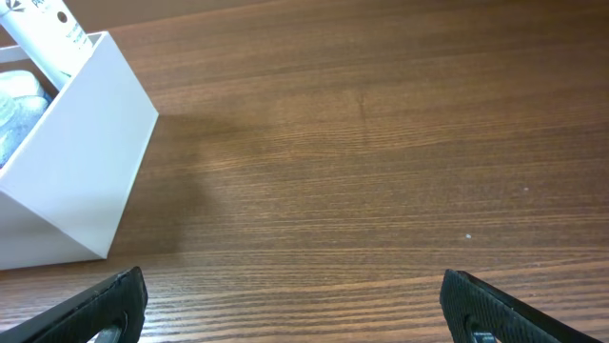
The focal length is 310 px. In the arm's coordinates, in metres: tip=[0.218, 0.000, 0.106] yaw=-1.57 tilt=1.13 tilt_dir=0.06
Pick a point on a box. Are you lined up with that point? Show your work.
Box: pixel (68, 171)
Spot straight below the gripper: below the picture
Error right in the picture ≈ -0.180 m
Error up in the picture ≈ 0.108 m
Picture right, in the arm's axes = (cos(yaw), sin(yaw)) = (cos(-1.57), sin(-1.57)) = (0.001, -1.000)
Picture up, in the arm's axes = (-sin(yaw), cos(yaw)) = (1.000, 0.001)
Move = error right · picture right + error up · picture up = -0.180 · (0.001, -1.000) + 0.108 · (1.000, 0.001) = (0.108, 0.180) m
Goal = tip + move = (0.218, 0.000) + (0.108, 0.180) = (0.326, 0.180) m
Distance to move = √(0.108² + 0.180²) = 0.210 m
Lined up (within 0.02 m)? 0.210 ≥ 0.02, so no
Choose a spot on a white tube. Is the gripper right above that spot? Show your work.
White tube: pixel (39, 22)
Spot straight below the gripper: below the picture
Error right in the picture ≈ -0.201 m
Error up in the picture ≈ 0.198 m
Picture right, in the arm's axes = (cos(yaw), sin(yaw)) = (cos(-1.57), sin(-1.57)) = (0.001, -1.000)
Picture up, in the arm's axes = (-sin(yaw), cos(yaw)) = (1.000, 0.001)
Move = error right · picture right + error up · picture up = -0.201 · (0.001, -1.000) + 0.198 · (1.000, 0.001) = (0.198, 0.201) m
Goal = tip + move = (0.218, 0.000) + (0.198, 0.201) = (0.416, 0.201) m
Distance to move = √(0.198² + 0.201²) = 0.282 m
Lined up (within 0.02 m)? 0.282 ≥ 0.02, so no
